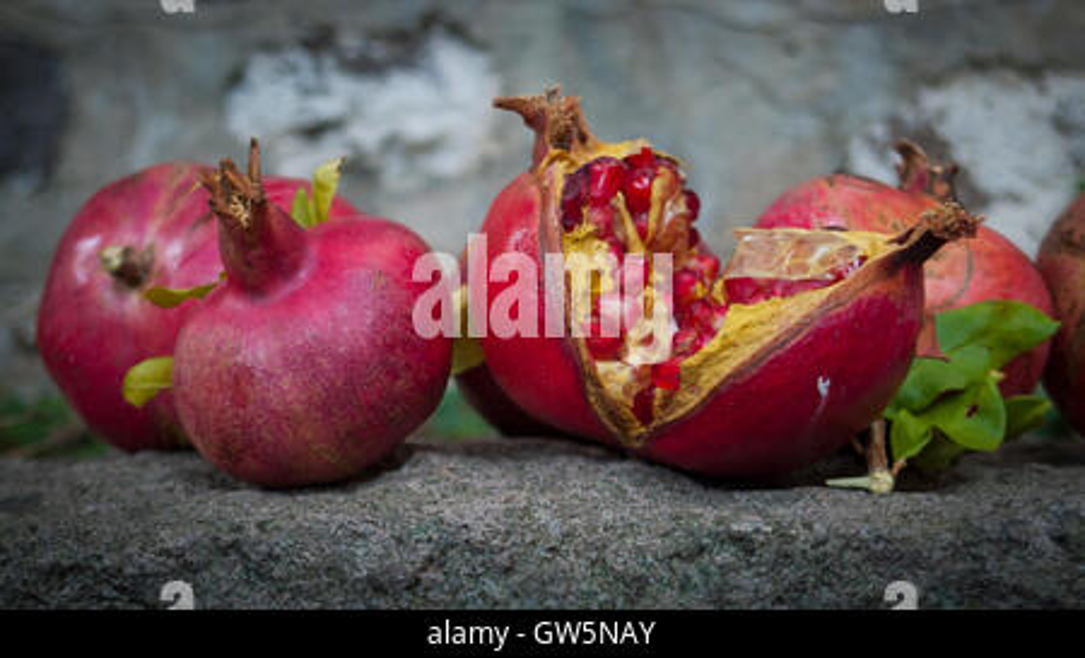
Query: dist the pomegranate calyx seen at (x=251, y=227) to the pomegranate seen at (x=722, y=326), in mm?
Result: roughly 123 millimeters
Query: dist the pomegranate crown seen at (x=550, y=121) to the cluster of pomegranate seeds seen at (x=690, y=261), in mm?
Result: roughly 55 millimeters
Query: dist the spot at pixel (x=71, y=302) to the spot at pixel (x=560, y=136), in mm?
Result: roughly 162 millimeters
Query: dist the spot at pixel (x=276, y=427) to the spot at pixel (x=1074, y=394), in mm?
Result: roughly 235 millimeters
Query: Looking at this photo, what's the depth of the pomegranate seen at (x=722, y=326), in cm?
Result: roughly 36.4 centimeters
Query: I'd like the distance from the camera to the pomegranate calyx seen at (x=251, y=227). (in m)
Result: roughly 0.368 meters
